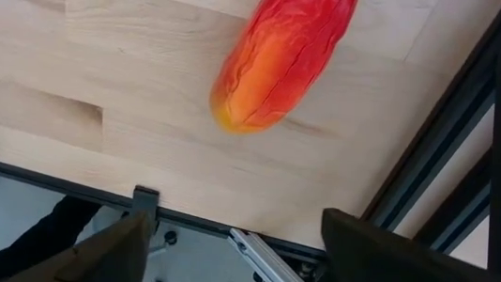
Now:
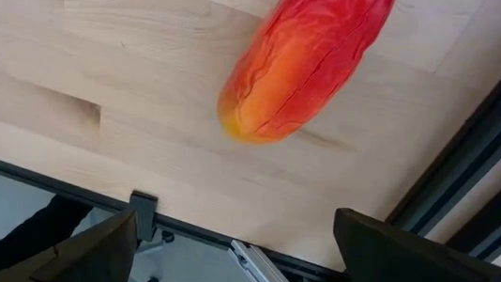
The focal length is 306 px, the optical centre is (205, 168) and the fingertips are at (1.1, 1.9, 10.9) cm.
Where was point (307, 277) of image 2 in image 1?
[305, 261]
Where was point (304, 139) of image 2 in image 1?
[290, 128]
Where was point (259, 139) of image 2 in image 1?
[248, 128]
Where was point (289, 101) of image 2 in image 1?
[272, 91]
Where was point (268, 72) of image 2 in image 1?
[252, 66]
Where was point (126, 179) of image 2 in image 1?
[129, 175]
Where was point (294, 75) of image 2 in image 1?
[275, 68]
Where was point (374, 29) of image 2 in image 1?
[342, 24]
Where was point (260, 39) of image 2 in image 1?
[243, 37]
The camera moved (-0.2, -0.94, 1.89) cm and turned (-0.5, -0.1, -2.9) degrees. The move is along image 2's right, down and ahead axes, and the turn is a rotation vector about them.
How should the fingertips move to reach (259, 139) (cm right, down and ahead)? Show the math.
In image 1: (248, 128)
Lens distortion: small
With the camera's turn undone = (248, 128) rotated by (0.5, 0.1, 2.9) degrees = (251, 128)
Disparity in y = 128 - 139 = -11 px
Pixels from centre = 128 - 168 = -40 px
Depth = (focal length · move down - pixels from centre · move ahead) / disparity = (306 · (-0.94) - (-40) · 1.89) / (-11) = (-287.64 - (-75.6)) / (-11) = -212.04 / (-11) = 19.3 cm
Right of the camera = (x - centre x) · depth / focal length = (259 - 205) · 19.3 / 306 = 3.4 cm
Down from the camera = (y - centre y) · depth / focal length = (139 - 168) · 19.3 / 306 = -1.8 cm
Offset = (right, down, depth) - fingertips = (3.4, -1.8, 19.3) - (1.1, 1.9, 10.9) = (2.3, -3.7, 8.4) cm
If I closed now, would that point be between the fingertips? no
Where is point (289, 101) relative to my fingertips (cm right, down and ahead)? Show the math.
In image 1: (272, 91)
Lens distortion: small
With the camera's turn undone = (272, 91) rotated by (0.5, 0.1, 2.9) degrees = (277, 92)
Disparity in x = 277 - 289 = -12 px
Pixels from centre = 277 - 205 = 72 px
Depth = (focal length · move right - pixels from centre · move ahead) / disparity = (306 · (-0.2) - 72 · 1.89) / (-12) = (-61.2 - 136.08) / (-12) = -197.28 / (-12) = 16.4 cm
Right of the camera = (x - centre x) · depth / focal length = (289 - 205) · 16.4 / 306 = 4.5 cm
Down from the camera = (y - centre y) · depth / focal length = (101 - 168) · 16.4 / 306 = -3.6 cm
Offset = (right, down, depth) - fingertips = (4.5, -3.6, 16.4) - (1.1, 1.9, 10.9) = (3.4, -5.5, 5.5) cm
If I closed now, would that point be between the fingertips? no
